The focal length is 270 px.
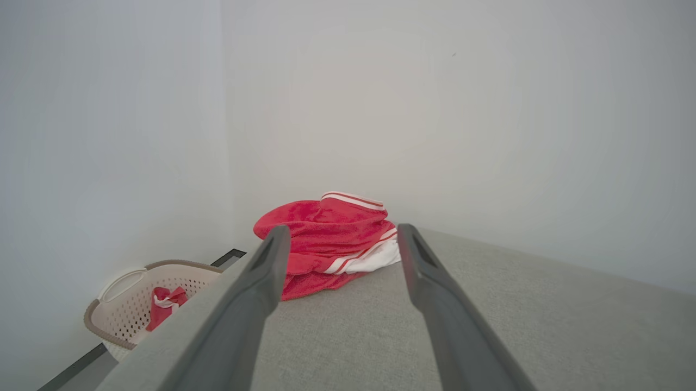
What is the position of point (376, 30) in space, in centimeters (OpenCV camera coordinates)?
(6.1, -34.9, 59.2)

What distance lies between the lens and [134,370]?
25.1cm

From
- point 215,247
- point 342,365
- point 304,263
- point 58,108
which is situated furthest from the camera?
point 215,247

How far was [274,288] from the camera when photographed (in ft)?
0.262

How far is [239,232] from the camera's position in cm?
95.9

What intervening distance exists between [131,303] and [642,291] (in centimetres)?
98.8

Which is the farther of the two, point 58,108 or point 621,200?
point 621,200

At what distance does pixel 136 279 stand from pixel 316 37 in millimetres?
730

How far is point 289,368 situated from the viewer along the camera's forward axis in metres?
0.257

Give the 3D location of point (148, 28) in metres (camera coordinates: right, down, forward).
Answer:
(-0.433, -0.344, 0.561)

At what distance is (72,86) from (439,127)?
0.729 metres

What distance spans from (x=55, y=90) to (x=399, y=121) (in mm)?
663

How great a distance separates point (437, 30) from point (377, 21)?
13.0 cm

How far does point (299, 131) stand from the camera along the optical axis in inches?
28.94

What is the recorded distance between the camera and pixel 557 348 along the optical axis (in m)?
0.282

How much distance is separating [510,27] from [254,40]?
1.942 ft

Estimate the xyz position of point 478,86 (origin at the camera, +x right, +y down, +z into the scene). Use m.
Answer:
(0.274, -0.216, 0.568)

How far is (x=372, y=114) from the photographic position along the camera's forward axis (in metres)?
0.654

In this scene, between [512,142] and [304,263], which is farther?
[512,142]

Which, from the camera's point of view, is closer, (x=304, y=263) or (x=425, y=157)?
(x=304, y=263)

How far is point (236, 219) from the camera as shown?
938 mm

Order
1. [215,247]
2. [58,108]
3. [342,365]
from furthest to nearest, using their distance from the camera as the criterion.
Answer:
[215,247]
[58,108]
[342,365]

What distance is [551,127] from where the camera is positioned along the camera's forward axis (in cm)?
55.6
